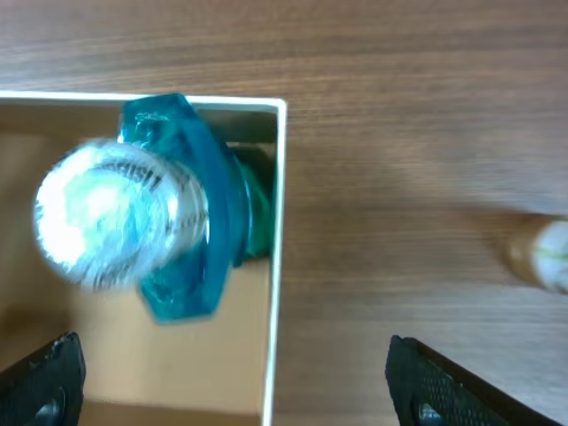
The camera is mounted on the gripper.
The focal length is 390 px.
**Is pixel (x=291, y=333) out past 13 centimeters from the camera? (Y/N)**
Y.

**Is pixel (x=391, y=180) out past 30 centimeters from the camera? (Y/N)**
N.

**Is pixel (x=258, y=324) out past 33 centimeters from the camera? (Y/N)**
N.

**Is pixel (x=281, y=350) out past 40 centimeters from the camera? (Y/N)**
N.

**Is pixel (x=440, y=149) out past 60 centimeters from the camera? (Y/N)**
N.

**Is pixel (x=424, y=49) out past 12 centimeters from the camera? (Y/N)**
Y.

